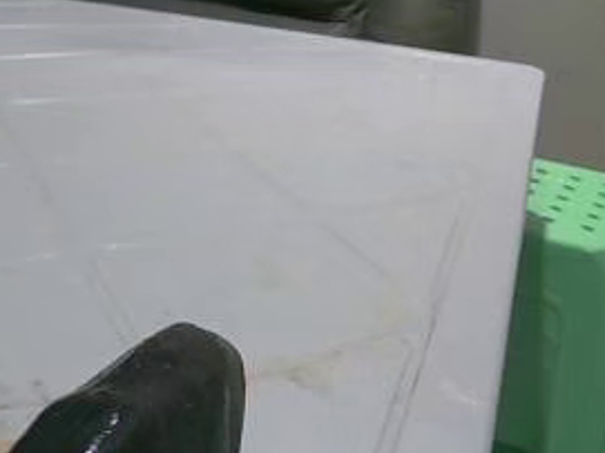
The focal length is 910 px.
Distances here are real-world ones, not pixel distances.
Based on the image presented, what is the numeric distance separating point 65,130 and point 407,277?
0.821 feet

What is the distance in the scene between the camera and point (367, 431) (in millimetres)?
265

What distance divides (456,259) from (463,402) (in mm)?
124

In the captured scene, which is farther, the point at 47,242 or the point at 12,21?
the point at 12,21

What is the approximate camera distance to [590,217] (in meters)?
0.915

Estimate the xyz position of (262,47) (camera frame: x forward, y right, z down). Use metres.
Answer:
(0.832, -0.033, -0.154)

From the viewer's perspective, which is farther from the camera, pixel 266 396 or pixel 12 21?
pixel 12 21

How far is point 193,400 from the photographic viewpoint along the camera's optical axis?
0.087 meters

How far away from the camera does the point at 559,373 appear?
88.3cm

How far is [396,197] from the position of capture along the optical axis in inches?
18.83

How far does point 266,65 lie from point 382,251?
1.282 ft

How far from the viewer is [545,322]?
0.872m

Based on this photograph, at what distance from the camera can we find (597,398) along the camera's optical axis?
89.8cm

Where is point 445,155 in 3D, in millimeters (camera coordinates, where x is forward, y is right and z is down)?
(568, 88, -45)

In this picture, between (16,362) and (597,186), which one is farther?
(597,186)

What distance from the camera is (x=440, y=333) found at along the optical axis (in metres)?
0.330

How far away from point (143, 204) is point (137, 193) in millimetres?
15

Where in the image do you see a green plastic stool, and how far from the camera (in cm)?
(561,425), 89.7 cm
